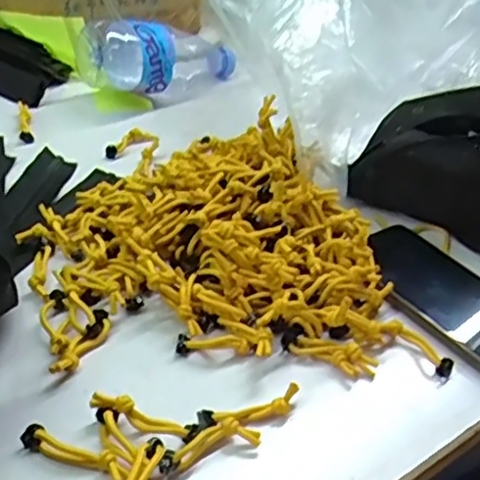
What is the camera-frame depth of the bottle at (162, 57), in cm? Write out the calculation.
Edge pixels: (76, 45), (233, 71)
Physical span across the line of sight ≈ 17.4 cm
Apparent span = √((233 − 76)² + (71 − 45)²) = 159 px
Focal length ≈ 640 px
Depth = focal length × physical span / apparent span = 640 × 17.4 / 159 = 70.0 cm
